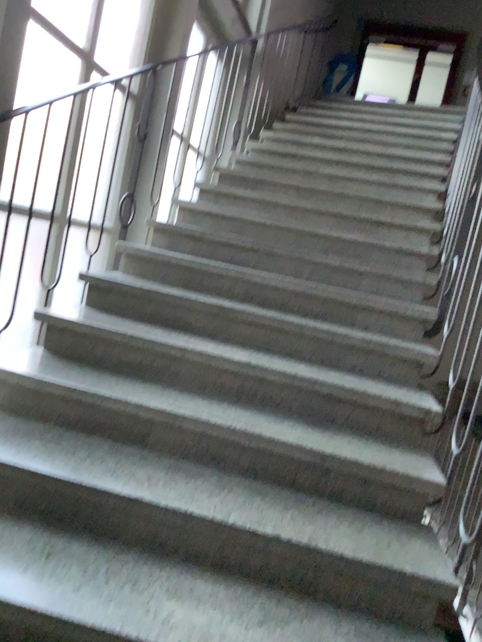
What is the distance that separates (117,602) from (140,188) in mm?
2296

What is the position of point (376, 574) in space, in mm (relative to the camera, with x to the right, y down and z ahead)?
(358, 684, 1400)

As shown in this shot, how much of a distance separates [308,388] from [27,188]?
1.38m

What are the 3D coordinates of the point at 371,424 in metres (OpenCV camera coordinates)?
(0.48, 0.40, 1.96)

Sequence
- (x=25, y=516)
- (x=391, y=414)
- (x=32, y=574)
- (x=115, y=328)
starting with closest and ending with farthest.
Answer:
(x=32, y=574)
(x=25, y=516)
(x=391, y=414)
(x=115, y=328)

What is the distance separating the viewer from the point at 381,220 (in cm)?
338

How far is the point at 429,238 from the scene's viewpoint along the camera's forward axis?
10.6ft

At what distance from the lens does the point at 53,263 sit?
2355 mm

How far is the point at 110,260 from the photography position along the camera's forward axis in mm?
2750

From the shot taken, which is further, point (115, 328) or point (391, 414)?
point (115, 328)

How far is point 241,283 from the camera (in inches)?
105

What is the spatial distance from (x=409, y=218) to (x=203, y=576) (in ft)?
8.76

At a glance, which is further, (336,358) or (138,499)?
(336,358)

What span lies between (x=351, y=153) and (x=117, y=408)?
3.35 meters

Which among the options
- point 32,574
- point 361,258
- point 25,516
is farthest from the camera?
point 361,258

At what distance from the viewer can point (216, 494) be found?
160 centimetres

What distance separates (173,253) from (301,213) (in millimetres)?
1028

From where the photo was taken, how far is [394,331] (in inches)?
97.6

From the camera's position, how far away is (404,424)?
6.48 feet

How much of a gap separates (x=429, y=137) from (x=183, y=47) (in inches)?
87.6

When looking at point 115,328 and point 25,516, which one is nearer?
point 25,516

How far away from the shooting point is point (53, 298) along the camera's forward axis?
2.45 metres

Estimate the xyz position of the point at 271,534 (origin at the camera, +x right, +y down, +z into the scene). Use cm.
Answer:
(8, 59, 143)
